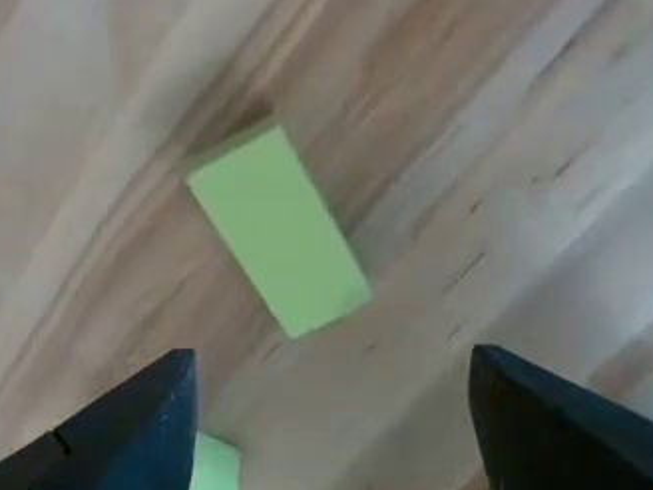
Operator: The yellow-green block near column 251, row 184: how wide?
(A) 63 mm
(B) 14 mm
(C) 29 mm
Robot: C
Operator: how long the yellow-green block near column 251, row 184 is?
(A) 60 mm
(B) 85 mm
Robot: A
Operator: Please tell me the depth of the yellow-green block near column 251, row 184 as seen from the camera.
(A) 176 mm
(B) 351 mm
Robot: A
